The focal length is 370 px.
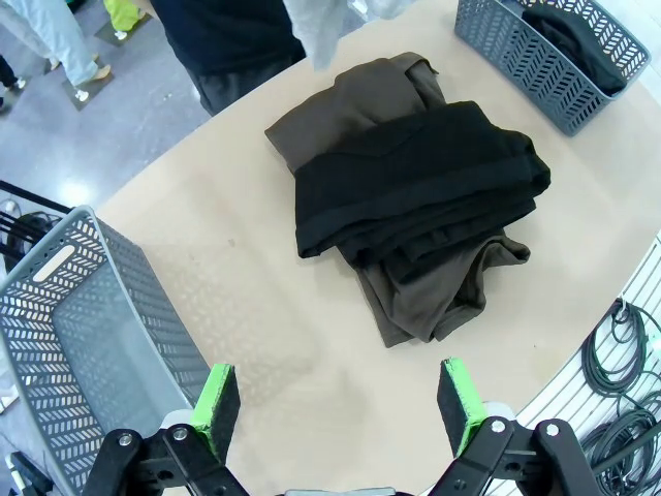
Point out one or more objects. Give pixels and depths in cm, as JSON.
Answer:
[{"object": "brown garment", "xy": [434, 300], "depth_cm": 38.6}, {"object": "black garment", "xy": [413, 181], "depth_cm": 37.3}]

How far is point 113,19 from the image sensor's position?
164.2 cm

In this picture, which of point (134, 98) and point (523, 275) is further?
point (134, 98)

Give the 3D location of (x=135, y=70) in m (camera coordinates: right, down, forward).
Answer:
(-1.058, -0.985, 1.685)

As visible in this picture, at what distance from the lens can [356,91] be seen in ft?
1.44

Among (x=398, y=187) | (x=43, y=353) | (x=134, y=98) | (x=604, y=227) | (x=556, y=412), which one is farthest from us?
(x=134, y=98)

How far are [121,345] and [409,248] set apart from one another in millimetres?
401

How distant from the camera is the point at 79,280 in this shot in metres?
0.47

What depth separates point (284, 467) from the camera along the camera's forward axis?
0.41 m

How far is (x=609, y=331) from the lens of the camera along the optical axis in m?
0.55

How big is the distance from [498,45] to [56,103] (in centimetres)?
233.3

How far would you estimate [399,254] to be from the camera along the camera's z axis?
390 millimetres

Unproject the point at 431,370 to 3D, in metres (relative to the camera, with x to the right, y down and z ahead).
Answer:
(0.125, 0.146, 0.428)

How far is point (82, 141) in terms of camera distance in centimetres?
160.0

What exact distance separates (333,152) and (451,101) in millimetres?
229

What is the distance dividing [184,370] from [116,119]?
1748 mm

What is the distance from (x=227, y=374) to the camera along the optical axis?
0.12 m

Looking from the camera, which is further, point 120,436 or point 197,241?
point 197,241
